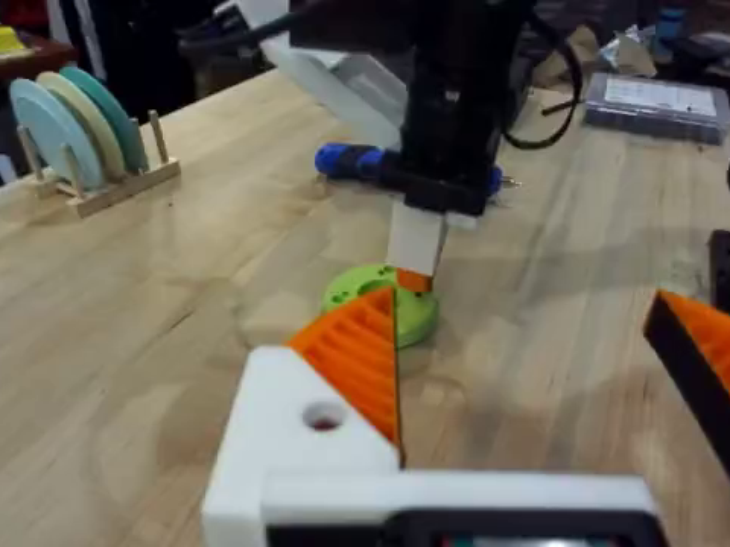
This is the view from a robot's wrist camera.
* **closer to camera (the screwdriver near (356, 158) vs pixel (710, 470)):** Pixel (710, 470)
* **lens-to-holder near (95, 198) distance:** 565 mm
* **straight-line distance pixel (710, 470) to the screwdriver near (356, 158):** 436 mm
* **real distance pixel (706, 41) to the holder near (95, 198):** 1455 mm
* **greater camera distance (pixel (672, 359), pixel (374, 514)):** Pixel (672, 359)
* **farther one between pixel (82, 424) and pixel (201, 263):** Pixel (201, 263)
